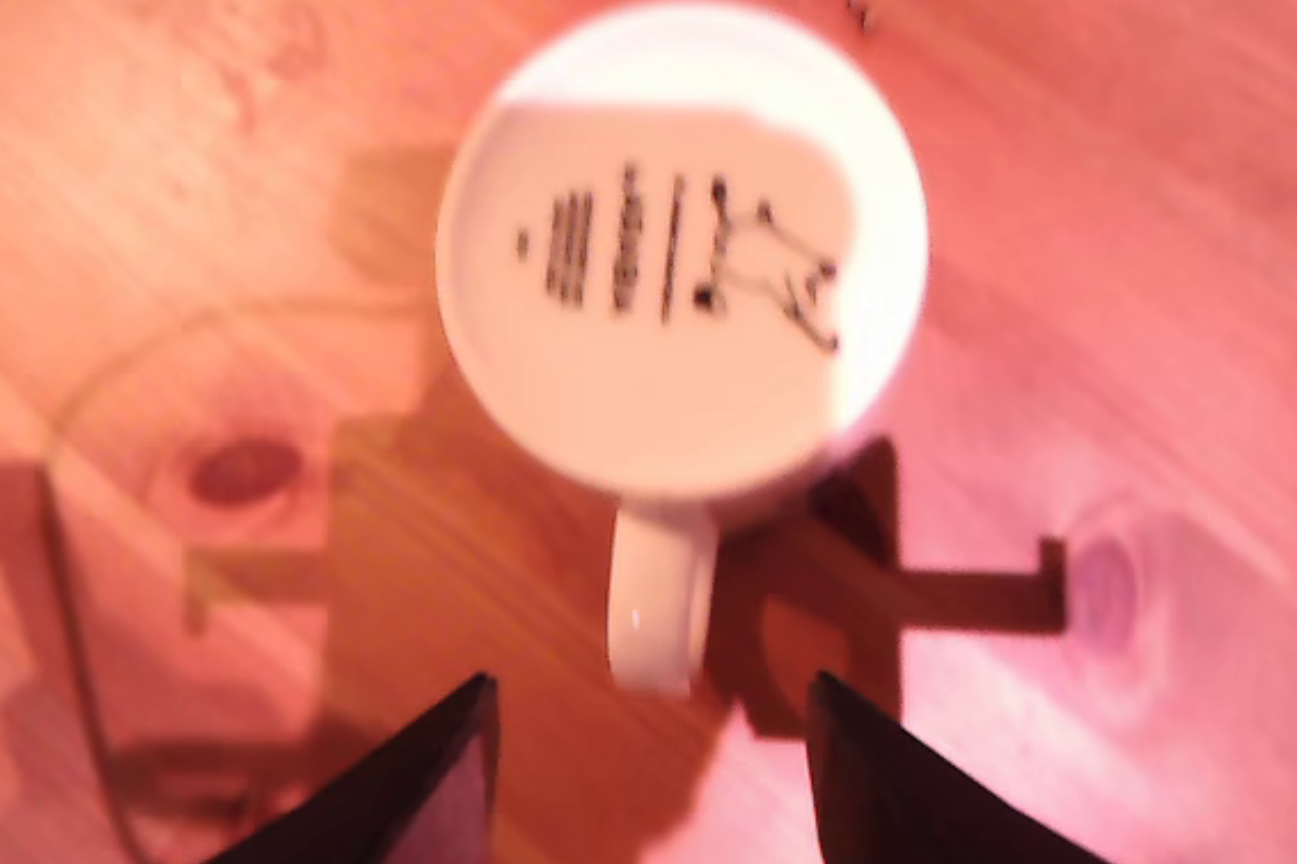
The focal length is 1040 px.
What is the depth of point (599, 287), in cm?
15.2
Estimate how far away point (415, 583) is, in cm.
23.6
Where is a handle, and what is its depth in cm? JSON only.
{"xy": [663, 551], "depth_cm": 16.9}
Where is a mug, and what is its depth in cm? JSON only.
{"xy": [679, 253], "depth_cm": 15.1}
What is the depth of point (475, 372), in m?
0.153
